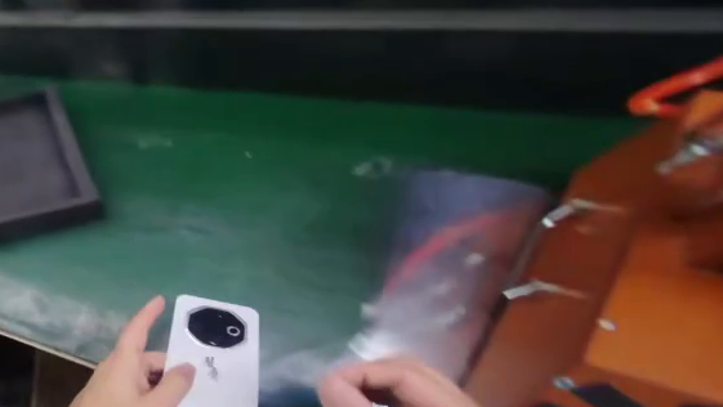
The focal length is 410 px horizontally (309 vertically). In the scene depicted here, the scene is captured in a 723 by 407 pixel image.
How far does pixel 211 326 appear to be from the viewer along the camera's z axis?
0.344 m

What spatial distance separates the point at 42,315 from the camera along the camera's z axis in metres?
0.317

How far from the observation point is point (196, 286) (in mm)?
390

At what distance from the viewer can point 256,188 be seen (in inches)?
19.54

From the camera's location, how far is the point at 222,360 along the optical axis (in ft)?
1.052

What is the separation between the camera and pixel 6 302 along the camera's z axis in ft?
1.025
